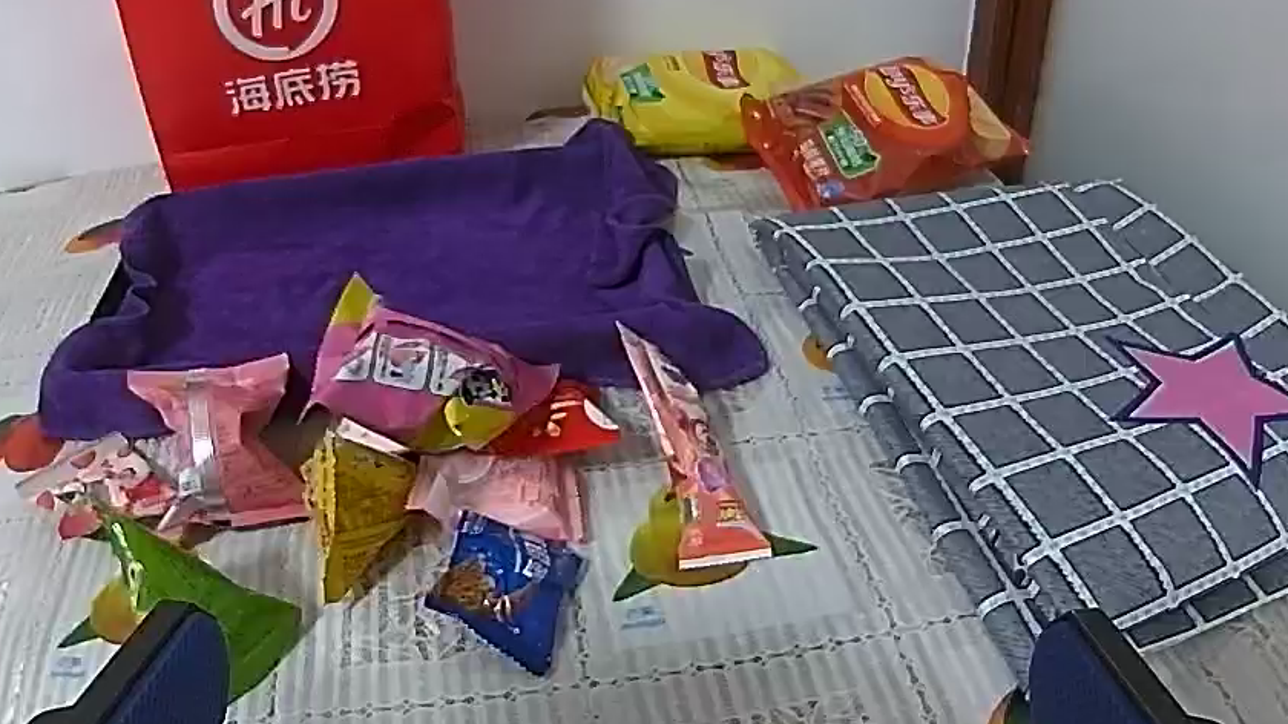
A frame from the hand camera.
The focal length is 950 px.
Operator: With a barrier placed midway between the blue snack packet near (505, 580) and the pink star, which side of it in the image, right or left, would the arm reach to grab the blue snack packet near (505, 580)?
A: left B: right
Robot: A: left
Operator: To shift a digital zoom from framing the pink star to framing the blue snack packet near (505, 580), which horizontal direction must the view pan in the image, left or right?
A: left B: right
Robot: A: left
